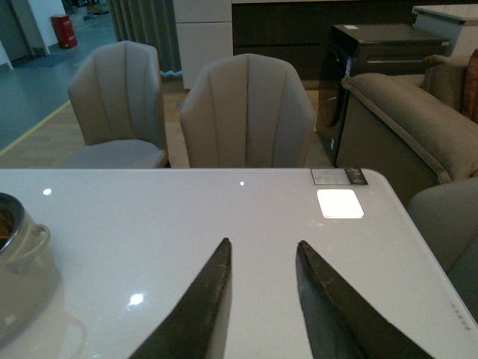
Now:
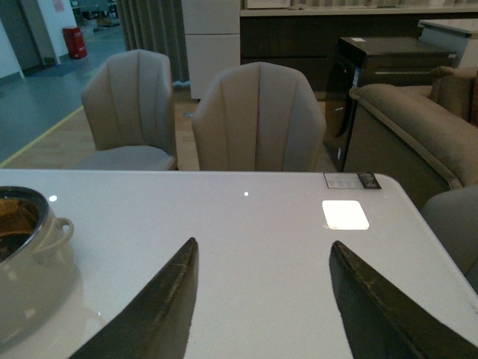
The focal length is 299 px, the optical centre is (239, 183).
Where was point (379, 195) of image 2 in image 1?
[366, 191]
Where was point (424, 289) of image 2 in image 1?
[406, 286]
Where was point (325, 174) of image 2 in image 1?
[312, 170]
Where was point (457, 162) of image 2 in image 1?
[447, 154]
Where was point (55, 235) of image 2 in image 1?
[32, 242]
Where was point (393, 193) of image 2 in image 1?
[380, 189]
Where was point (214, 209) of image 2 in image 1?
[200, 207]
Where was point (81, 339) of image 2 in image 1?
[62, 344]
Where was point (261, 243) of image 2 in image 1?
[245, 242]
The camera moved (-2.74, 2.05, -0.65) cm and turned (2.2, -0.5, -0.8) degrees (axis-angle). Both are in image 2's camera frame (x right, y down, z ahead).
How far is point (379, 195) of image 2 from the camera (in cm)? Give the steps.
Match in image 1: (366, 191)
Lens distortion: small
Corrected for the turn = (366, 191) rotated by (-2.2, 0.5, 0.8) degrees = (369, 204)
Shift in x = 369 - 379 = -10 px
Pixels from centre = 369 - 239 = 130 px
Depth = (focal length * move right - pixels from centre * move ahead) / shift = (299 * (-2.74) - 130 * (-0.65)) / (-10) = (-819.26 - (-84.5)) / (-10) = -734.76 / (-10) = 73.5 cm
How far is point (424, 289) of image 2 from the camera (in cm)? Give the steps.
Match in image 1: (406, 286)
Lens distortion: small
Corrected for the turn = (406, 286) rotated by (-2.2, 0.5, 0.8) degrees = (410, 302)
Shift in x = 410 - 424 = -14 px
Pixels from centre = 410 - 239 = 171 px
Depth = (focal length * move right - pixels from centre * move ahead) / shift = (299 * (-2.74) - 171 * (-0.65)) / (-14) = (-819.26 - (-111.15)) / (-14) = -708.11 / (-14) = 50.6 cm
